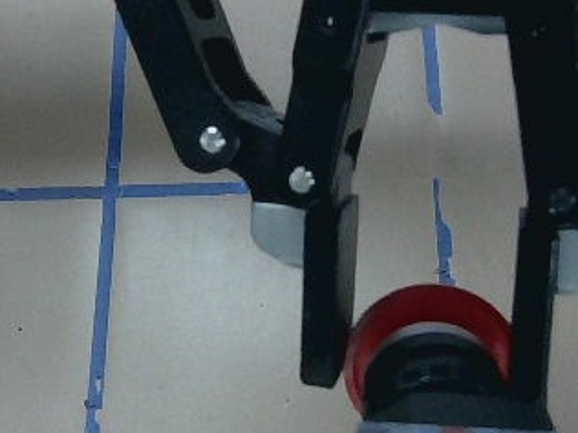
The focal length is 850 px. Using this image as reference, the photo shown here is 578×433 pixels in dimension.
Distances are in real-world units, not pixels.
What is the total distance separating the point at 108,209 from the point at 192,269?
80 mm

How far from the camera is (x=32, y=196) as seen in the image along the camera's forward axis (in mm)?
633

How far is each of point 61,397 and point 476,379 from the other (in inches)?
18.52

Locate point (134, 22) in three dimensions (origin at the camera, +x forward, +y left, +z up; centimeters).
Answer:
(16.6, 3.0, 3.8)

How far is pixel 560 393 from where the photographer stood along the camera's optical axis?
545 mm

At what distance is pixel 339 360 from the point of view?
0.185m

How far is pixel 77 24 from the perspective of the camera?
68.4 centimetres

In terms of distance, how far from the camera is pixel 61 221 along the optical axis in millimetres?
622

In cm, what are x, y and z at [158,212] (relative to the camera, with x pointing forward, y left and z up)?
(61.8, 9.5, 0.3)

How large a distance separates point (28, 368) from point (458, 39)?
0.396 metres

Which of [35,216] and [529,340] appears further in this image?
[35,216]

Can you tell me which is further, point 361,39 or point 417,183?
point 417,183

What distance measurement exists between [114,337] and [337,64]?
46.4 centimetres

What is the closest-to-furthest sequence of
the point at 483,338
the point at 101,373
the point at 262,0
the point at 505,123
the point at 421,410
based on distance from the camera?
1. the point at 421,410
2. the point at 483,338
3. the point at 101,373
4. the point at 505,123
5. the point at 262,0

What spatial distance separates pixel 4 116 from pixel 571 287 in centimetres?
57.7

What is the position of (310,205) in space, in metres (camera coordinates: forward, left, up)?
(0.168, -0.004, 0.002)

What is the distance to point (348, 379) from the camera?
0.594ft

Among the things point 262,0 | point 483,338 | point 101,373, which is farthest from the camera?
point 262,0

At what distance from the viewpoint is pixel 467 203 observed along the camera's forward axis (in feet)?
1.961

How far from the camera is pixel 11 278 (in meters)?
0.610

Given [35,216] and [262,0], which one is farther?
[262,0]

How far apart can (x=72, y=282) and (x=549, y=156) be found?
0.500m

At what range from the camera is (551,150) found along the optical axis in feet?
0.489
